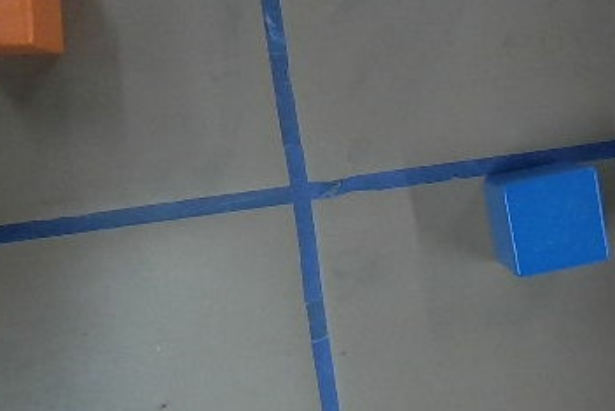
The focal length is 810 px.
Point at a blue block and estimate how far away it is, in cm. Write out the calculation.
Pixel: (544, 210)
Opposite edges: (539, 169), (554, 269)
Span in pixels = sqrt((554 - 539)**2 + (269 - 169)**2) = 101 px
True span ~ 5.2 cm
Depth = focal length * true span / span in pixels = 810 * 5.2 / 101 = 41.7 cm
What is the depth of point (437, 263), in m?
0.457
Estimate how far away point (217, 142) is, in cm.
44.1
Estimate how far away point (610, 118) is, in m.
0.454
